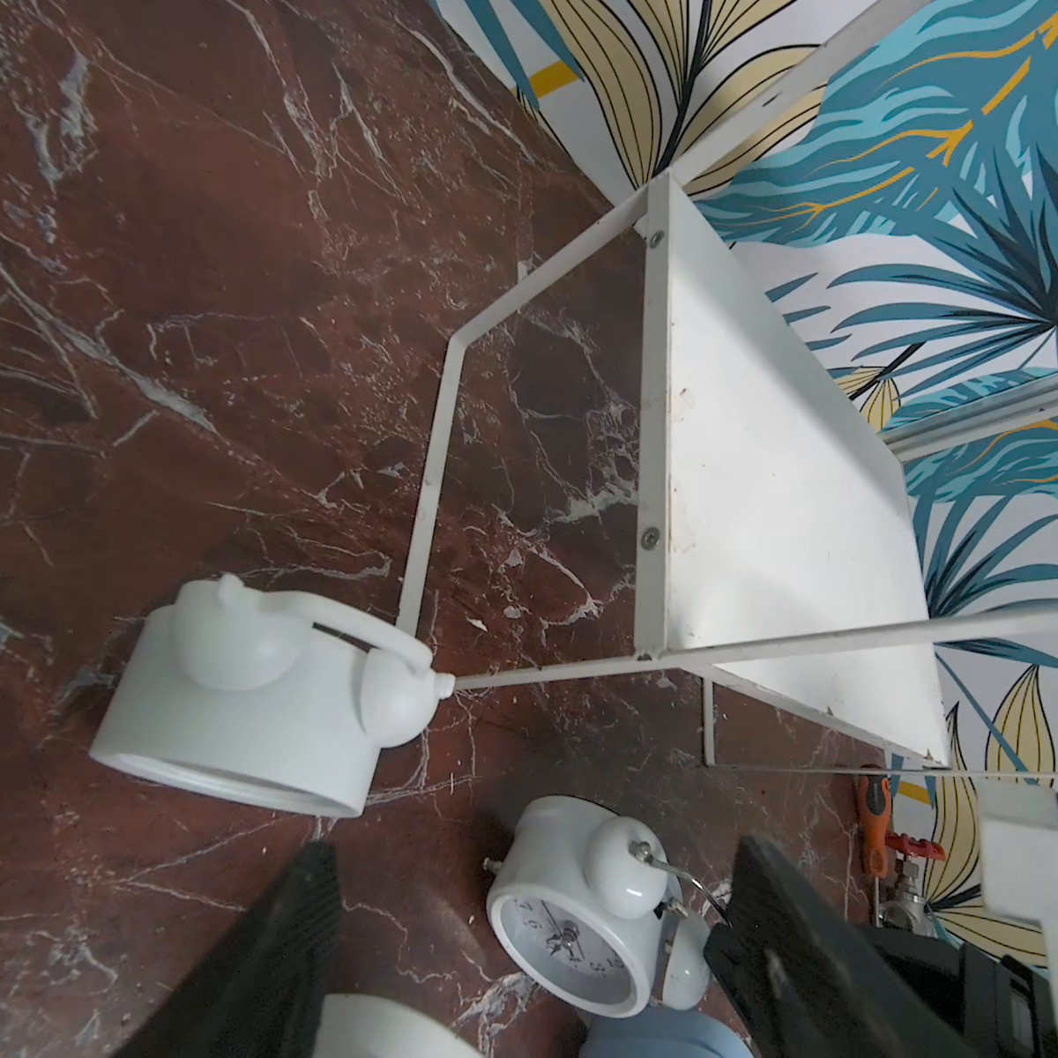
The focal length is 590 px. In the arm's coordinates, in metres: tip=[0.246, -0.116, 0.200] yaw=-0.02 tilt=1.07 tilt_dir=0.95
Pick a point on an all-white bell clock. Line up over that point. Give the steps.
All-white bell clock: at (240, 723)
Spot straight below the gripper: (167, 802)
Offset right in the picture ~ -0.010 m (measured in the arm's xy plane; from this camera angle, the point appears right of the landing spot)
Offset up in the picture ~ 0.024 m
Picture right, in the arm's axes = (cos(yaw), sin(yaw)) = (cos(-0.02), sin(-0.02)) = (1.000, -0.020)
Picture up, in the arm's axes = (-sin(yaw), cos(yaw)) = (0.020, 1.000)
Move = offset right * picture right + offset up * picture up = -0.010 * (1.000, -0.020) + 0.024 * (0.020, 1.000) = (-0.010, 0.024) m
Goal = tip + move = (0.246, -0.116) + (-0.010, 0.024) = (0.236, -0.092) m
Length of the move = sqrt((-0.010)**2 + 0.024**2) = 0.026 m
Already lined up (within 0.02 m)? 0.026 >= 0.02, so no
